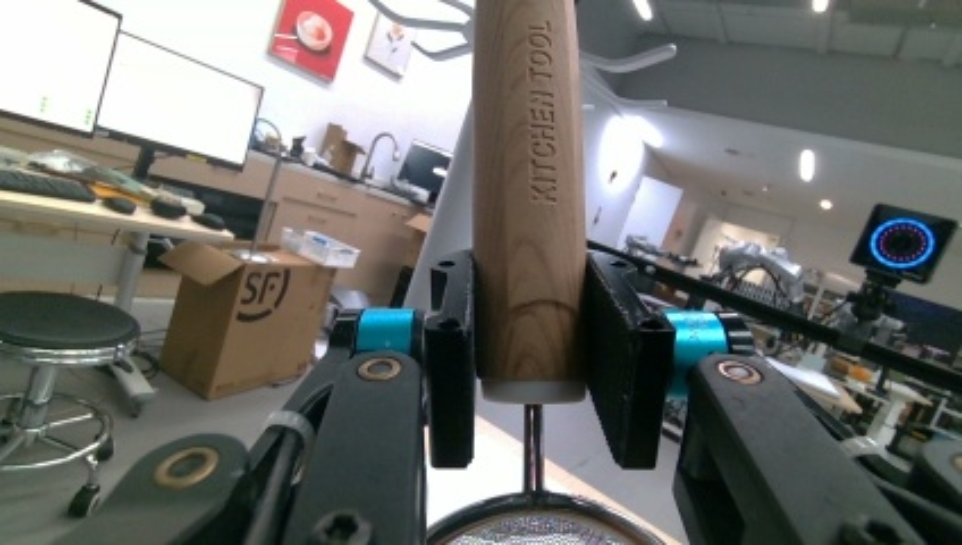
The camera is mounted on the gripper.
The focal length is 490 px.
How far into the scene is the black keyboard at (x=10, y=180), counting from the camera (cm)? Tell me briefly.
Approximately 119 cm.
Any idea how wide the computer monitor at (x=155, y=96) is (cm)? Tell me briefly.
About 30 cm, judging by the image.
